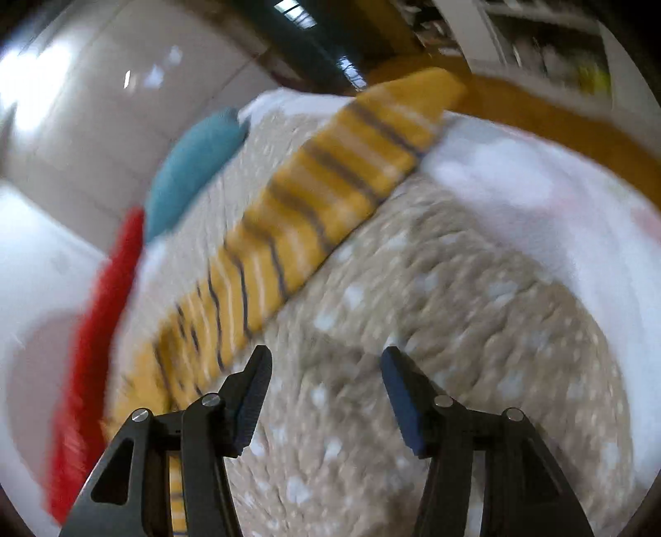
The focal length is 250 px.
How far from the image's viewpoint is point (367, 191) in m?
0.142

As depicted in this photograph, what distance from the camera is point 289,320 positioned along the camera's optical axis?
141mm

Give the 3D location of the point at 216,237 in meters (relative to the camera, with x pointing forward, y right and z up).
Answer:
(0.276, -0.129, 0.054)

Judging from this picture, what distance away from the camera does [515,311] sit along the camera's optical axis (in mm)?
73

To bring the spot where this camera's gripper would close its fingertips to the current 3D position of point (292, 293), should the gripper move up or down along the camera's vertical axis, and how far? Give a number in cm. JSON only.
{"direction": "up", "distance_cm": 3.1}

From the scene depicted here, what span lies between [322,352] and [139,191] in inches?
86.50

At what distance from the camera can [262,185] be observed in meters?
0.249

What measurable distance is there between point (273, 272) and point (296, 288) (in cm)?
2.6

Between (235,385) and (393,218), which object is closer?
(235,385)

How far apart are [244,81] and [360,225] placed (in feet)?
6.420

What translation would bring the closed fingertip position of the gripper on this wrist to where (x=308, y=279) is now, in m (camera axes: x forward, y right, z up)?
(0.017, -0.011, 0.039)

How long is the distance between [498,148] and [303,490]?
0.648 feet

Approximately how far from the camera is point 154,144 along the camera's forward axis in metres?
1.358

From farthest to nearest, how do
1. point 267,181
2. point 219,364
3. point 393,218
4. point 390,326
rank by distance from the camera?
point 267,181, point 219,364, point 393,218, point 390,326

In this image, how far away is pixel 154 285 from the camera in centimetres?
39.8

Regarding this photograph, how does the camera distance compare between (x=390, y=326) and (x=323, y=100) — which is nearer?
(x=390, y=326)

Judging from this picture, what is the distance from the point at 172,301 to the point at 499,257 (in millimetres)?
349

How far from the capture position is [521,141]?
0.304ft

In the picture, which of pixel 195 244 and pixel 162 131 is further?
pixel 162 131

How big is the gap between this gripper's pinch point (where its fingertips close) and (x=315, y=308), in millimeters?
25

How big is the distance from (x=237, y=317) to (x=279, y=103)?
1.326 ft

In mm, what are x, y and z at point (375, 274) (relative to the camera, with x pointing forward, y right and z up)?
(117, 23, 5)

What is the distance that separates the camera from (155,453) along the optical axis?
48mm

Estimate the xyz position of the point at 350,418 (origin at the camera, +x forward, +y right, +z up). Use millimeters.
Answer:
(95, 10, -56)

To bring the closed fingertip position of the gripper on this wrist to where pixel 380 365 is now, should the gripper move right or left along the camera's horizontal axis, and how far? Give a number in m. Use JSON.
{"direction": "right", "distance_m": 0.021}

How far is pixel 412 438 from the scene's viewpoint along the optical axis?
0.200ft

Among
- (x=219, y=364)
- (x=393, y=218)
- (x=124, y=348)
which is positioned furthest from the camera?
(x=124, y=348)
